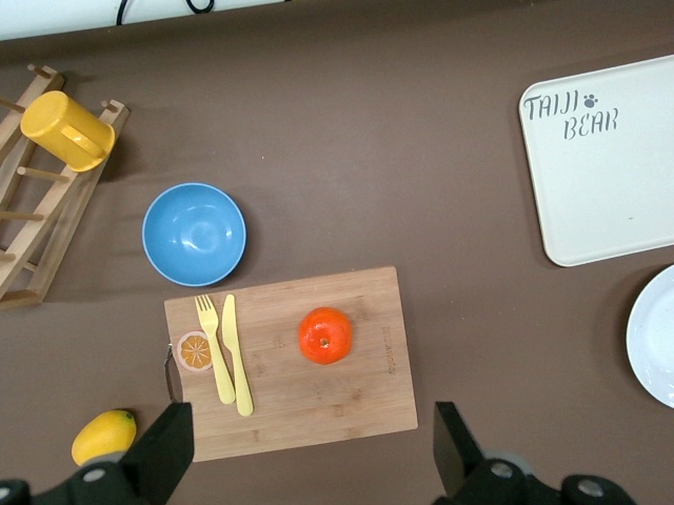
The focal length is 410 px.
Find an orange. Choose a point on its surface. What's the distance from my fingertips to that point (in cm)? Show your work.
Where the fingertips would meet: pixel (314, 411), depth ~ 16.4 cm
Orange: pixel (323, 331), depth ~ 51.8 cm
Ahead = object depth - fingertip depth = 51.8 - 16.4 = 35.4 cm
Right of the fingertips ~ -1.1 cm
Down from the fingertips ~ 3.3 cm
Total distance = sqrt(ahead**2 + right**2 + down**2) = sqrt(35.4**2 + (-1.1)**2 + 3.3**2) = 35.6 cm
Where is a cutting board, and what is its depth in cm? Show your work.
Position in the image: (310, 404)
Opposite edges: (181, 380), (407, 347)
Size in pixels = sqrt((407 - 181)**2 + (380 - 347)**2) = 228 px
Real size ~ 32.4 cm
Depth = focal length * real size / size in pixels = 410 * 32.4 / 228 = 58.3 cm
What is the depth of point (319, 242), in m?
0.585
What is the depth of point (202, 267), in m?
0.565
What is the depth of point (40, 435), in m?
0.589
